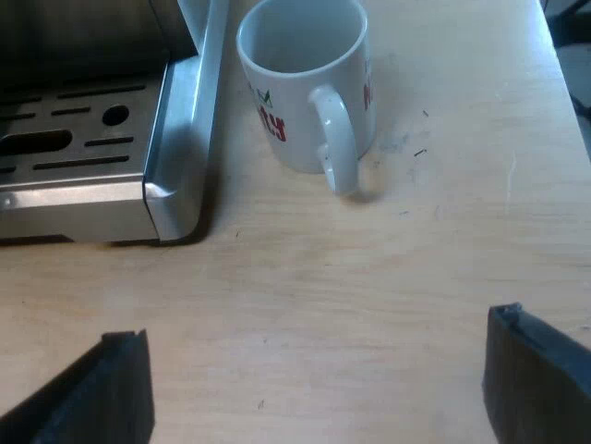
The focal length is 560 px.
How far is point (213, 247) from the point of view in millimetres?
388

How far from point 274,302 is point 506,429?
265 millimetres

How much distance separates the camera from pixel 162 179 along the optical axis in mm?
357

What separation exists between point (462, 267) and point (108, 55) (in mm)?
292

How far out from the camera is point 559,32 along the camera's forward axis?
151.6 centimetres

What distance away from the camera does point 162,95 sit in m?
0.394

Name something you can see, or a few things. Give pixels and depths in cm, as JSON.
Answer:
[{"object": "bench", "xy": [389, 305], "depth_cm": 34.6}, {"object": "white mug", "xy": [299, 88], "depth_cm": 33.7}]

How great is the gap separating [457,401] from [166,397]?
0.550ft

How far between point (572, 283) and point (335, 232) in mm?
147

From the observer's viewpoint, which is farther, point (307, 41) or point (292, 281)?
point (307, 41)

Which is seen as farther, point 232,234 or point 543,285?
point 232,234

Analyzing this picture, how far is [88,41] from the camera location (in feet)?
1.330

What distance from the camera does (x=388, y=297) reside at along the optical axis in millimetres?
349

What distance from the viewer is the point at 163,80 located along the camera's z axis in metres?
0.401

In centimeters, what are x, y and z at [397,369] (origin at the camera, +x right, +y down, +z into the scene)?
(5.4, 7.9, 32.5)

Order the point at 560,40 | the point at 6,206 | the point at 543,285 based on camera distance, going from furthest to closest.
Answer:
the point at 560,40
the point at 6,206
the point at 543,285

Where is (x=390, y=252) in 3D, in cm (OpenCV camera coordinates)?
(5.6, 1.3, 36.5)

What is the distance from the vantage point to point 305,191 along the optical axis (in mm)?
402
